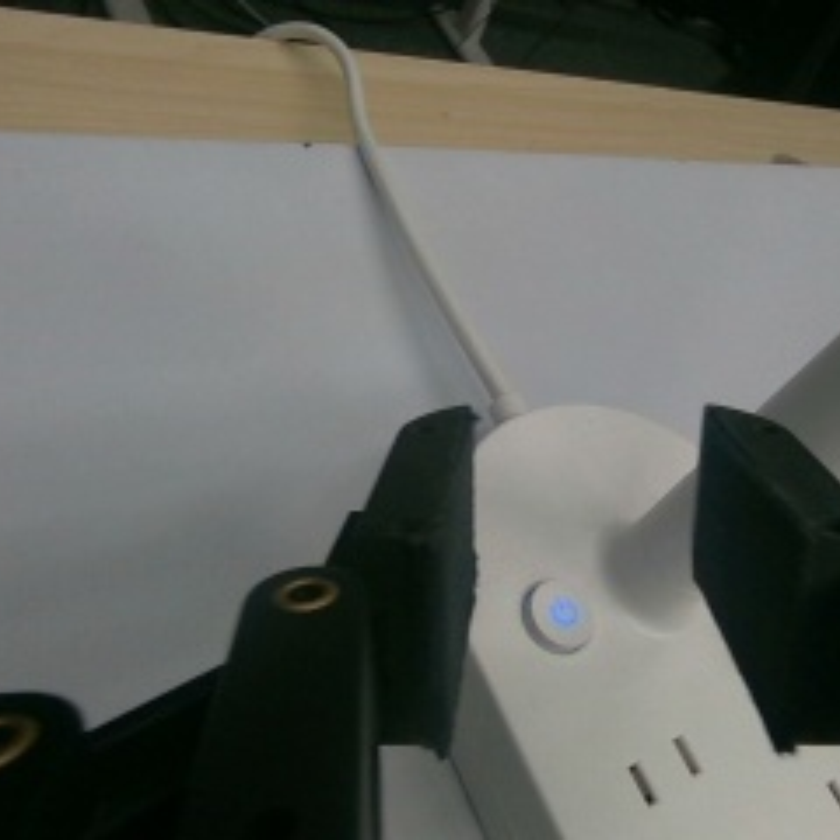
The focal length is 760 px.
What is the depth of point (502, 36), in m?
1.729
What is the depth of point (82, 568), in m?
0.157
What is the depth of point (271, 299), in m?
0.217
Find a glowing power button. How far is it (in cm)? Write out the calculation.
Position in the image: (558, 614)
Opposite edges: (560, 586), (560, 652)
Span in the image = 652 - 586 = 66 px
Real span ≈ 1.4 cm
Distance from the camera = focal length * real span / span in the image = 760 * 1.4 / 66 = 16.1 cm
